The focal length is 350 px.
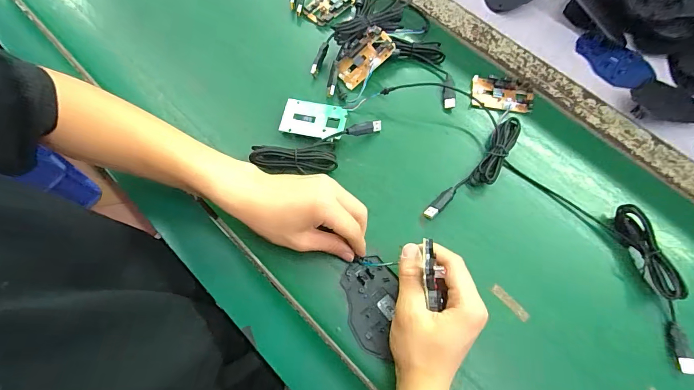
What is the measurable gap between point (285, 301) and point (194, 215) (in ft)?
0.465

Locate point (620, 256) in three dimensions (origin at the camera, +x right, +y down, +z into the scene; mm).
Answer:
(304, 68, 390)

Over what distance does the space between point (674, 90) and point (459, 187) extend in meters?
0.344

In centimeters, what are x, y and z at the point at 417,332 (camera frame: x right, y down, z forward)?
(5.7, 11.1, 28.3)

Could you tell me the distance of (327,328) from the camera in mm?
355

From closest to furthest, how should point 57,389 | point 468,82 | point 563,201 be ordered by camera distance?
point 57,389 < point 563,201 < point 468,82

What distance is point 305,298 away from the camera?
36.9 centimetres

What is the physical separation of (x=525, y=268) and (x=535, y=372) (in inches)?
4.20

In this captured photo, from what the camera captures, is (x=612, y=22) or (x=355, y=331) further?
(x=612, y=22)

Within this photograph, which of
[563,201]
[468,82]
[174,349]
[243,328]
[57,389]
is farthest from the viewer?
[468,82]

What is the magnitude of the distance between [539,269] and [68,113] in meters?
0.498

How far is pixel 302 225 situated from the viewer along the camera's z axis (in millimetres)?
325

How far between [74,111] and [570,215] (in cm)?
51.7

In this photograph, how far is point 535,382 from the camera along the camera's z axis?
362 mm

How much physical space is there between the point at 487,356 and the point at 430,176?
0.203 meters

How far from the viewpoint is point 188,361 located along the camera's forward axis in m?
0.312

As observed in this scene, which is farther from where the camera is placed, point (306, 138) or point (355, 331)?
point (306, 138)

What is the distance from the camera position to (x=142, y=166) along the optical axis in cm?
33.4

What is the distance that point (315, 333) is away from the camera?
1.164 ft

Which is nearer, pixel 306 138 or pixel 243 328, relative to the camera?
pixel 243 328

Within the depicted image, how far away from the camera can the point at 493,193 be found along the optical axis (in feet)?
1.375

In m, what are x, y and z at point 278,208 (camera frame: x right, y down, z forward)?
(-0.063, 0.012, 0.320)

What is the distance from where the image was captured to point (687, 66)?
0.488 m
